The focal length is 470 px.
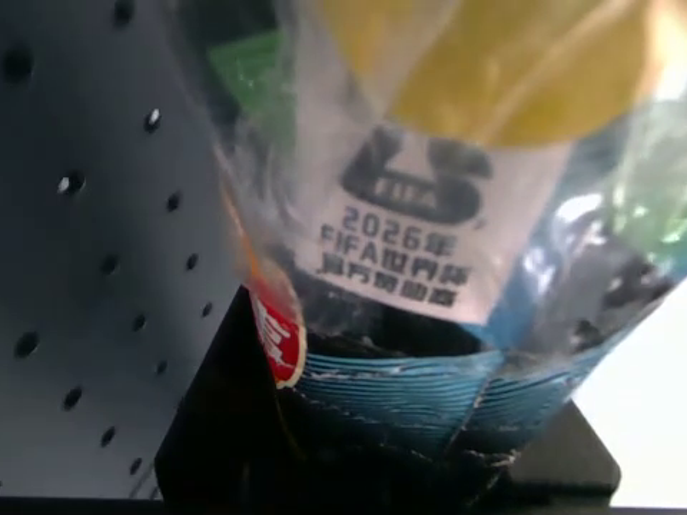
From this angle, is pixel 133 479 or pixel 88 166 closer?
pixel 88 166

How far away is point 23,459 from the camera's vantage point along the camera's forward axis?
0.101 metres

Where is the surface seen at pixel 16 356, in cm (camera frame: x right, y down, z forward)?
(-6.6, 2.0, 9.0)

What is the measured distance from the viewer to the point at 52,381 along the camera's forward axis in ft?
0.333

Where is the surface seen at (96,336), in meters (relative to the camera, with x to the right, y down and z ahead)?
(-0.060, 0.019, 0.111)

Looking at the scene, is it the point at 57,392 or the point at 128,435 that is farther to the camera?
the point at 128,435

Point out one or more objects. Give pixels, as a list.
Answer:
- can (437, 215)

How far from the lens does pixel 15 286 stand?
0.276ft

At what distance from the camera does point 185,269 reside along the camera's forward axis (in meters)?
0.137

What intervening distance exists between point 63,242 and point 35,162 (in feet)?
0.057

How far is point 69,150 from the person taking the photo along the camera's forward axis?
88 millimetres

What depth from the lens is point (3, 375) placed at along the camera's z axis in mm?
89

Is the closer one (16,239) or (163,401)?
(16,239)

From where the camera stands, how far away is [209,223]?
14.4 cm

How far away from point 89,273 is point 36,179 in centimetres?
2.6

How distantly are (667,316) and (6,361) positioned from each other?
34.8 cm

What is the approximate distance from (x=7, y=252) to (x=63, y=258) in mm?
13

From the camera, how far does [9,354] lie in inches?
3.47
